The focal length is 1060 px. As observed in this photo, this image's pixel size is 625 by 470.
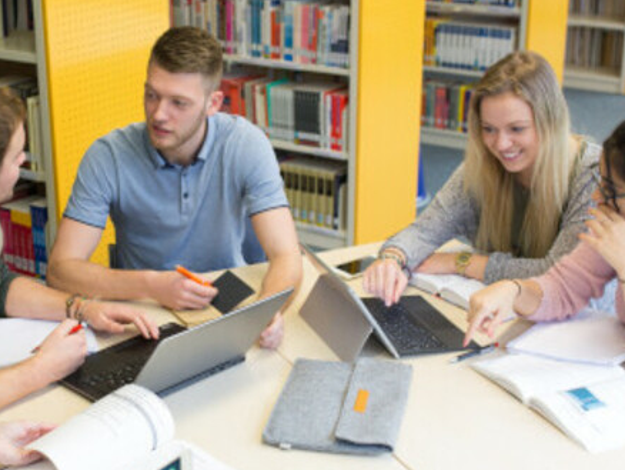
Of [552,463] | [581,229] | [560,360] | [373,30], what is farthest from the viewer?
[373,30]

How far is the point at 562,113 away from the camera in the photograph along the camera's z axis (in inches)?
96.9

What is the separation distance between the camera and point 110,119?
3.41 m

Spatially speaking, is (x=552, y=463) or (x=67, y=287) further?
(x=67, y=287)

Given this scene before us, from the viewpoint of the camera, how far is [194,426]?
72.2 inches

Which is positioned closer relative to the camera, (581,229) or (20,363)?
(20,363)

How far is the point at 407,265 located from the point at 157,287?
0.60m

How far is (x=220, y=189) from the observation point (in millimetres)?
2664

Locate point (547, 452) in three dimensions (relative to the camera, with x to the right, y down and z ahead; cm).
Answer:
(39, 36, 178)

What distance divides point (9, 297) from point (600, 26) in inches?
231

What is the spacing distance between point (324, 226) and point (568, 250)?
2.29 meters

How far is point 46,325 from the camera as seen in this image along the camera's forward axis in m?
2.21

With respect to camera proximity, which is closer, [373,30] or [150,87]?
[150,87]

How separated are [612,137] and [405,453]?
0.73m

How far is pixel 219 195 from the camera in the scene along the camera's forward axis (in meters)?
2.67

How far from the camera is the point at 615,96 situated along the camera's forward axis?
7307 mm

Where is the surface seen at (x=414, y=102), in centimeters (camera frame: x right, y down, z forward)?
(44, -58, 465)

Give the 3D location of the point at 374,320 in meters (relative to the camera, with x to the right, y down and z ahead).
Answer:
(0.12, 0.16, 2.04)

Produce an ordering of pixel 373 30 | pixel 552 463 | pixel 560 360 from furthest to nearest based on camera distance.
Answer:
pixel 373 30, pixel 560 360, pixel 552 463

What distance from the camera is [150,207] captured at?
8.65 ft

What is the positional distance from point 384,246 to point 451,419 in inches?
28.6

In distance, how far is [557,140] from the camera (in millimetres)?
2459

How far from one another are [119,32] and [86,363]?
1611 mm
